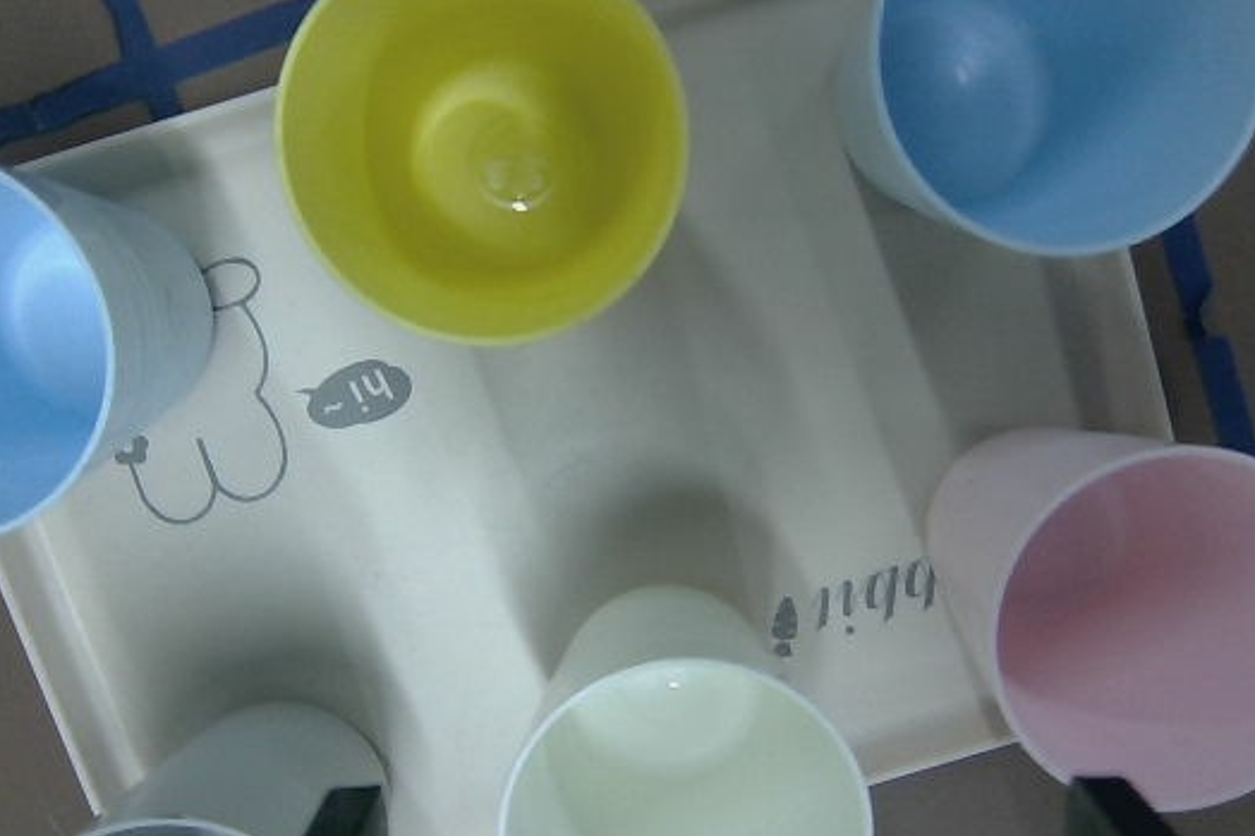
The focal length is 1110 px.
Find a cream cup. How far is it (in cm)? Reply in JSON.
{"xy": [681, 810], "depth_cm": 29.8}
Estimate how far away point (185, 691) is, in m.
0.307
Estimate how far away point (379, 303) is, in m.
0.207
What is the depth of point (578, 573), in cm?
30.4
